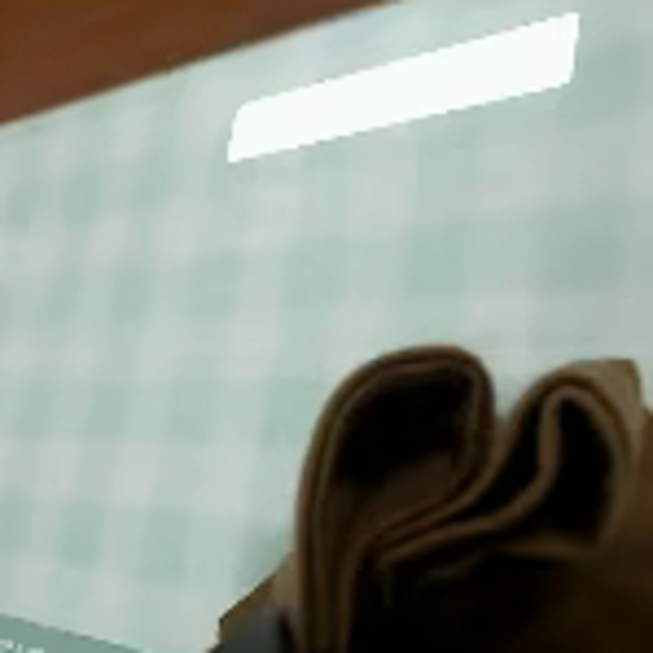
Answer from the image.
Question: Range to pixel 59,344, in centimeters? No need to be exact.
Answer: The camera is 66 cm from pixel 59,344.

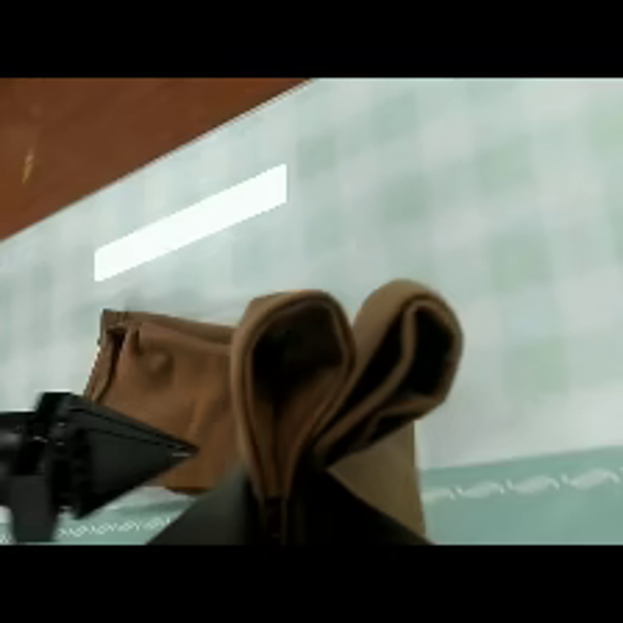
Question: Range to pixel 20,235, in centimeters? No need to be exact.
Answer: The camera is 82 cm from pixel 20,235.

